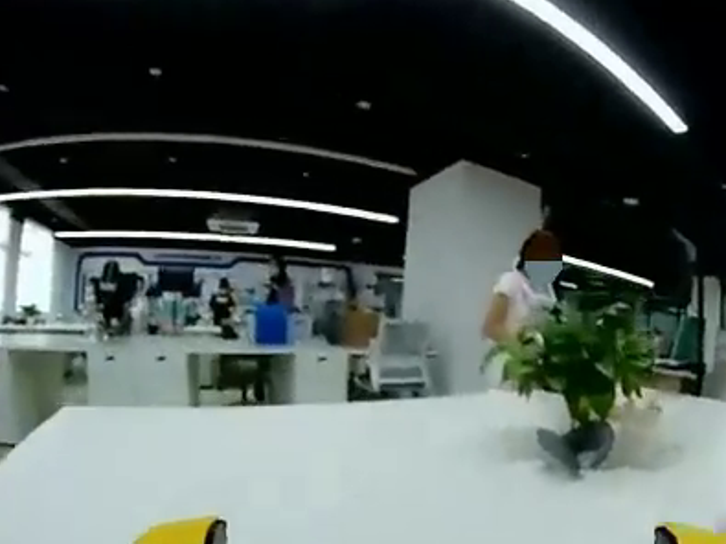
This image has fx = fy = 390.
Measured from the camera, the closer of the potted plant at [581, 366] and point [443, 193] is the potted plant at [581, 366].
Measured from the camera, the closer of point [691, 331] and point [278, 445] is point [278, 445].
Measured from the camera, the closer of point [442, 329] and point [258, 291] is point [442, 329].
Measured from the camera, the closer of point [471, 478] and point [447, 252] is point [471, 478].
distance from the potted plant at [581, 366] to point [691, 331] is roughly 4.1ft
